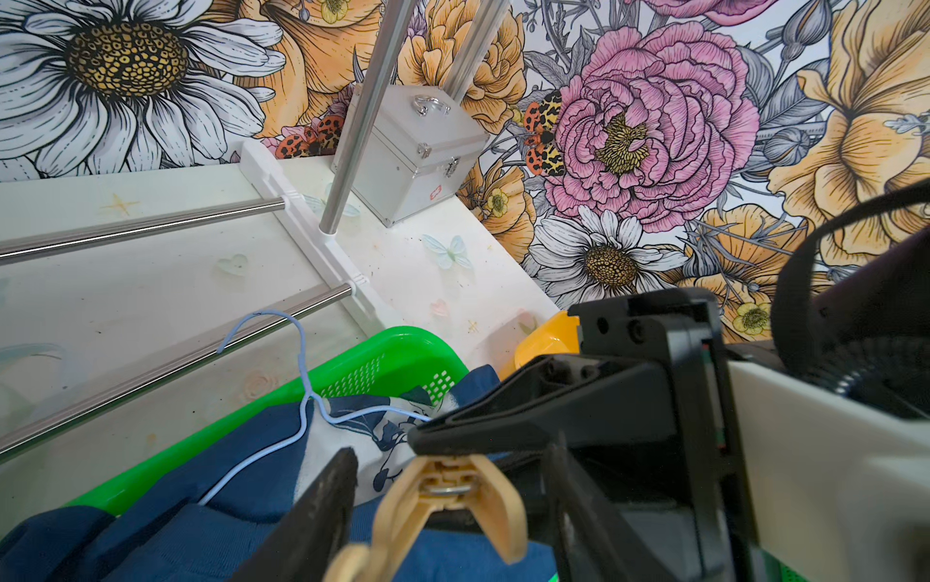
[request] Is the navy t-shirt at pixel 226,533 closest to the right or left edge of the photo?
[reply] left
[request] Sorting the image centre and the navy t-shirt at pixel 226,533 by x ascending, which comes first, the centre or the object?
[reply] the object
